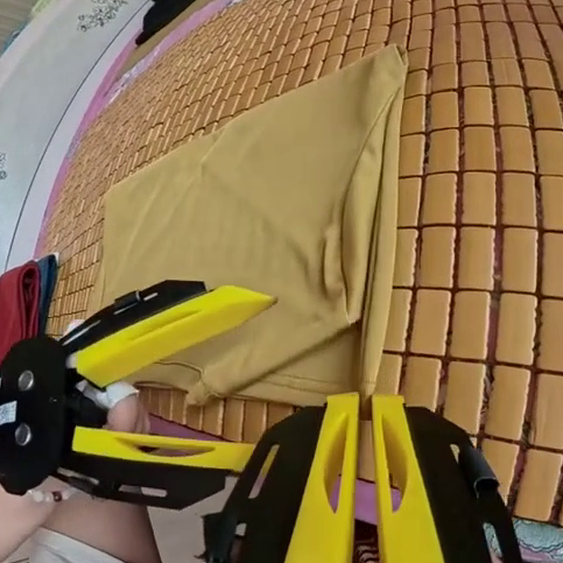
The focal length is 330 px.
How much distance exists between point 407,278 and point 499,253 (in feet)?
0.171

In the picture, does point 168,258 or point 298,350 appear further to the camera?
point 168,258

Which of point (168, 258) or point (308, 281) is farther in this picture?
point (168, 258)

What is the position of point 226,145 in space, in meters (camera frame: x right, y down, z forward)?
(-0.061, -0.143, 0.346)

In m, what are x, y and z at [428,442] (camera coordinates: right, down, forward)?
(0.040, 0.043, 0.076)

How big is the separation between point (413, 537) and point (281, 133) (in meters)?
0.309

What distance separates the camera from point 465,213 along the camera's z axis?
165mm

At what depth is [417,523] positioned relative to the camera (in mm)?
52

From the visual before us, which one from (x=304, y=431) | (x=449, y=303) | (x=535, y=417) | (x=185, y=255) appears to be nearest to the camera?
(x=304, y=431)

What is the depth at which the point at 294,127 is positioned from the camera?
0.942ft

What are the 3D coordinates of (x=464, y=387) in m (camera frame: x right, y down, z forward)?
(0.089, 0.048, 0.136)

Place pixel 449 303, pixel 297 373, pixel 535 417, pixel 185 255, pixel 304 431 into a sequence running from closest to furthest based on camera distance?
pixel 304 431, pixel 535 417, pixel 449 303, pixel 297 373, pixel 185 255

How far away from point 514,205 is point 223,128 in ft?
1.019

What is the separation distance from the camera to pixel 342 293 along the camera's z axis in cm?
19.3

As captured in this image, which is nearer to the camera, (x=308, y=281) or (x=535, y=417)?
(x=535, y=417)

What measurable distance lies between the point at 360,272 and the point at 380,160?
0.250 ft

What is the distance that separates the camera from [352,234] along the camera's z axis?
191 millimetres

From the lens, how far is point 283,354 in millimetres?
210

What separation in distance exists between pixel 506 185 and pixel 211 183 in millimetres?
260

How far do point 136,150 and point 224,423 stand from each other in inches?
19.07

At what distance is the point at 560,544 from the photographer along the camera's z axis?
0.085m

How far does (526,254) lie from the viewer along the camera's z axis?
0.139 m

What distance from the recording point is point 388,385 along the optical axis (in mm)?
161
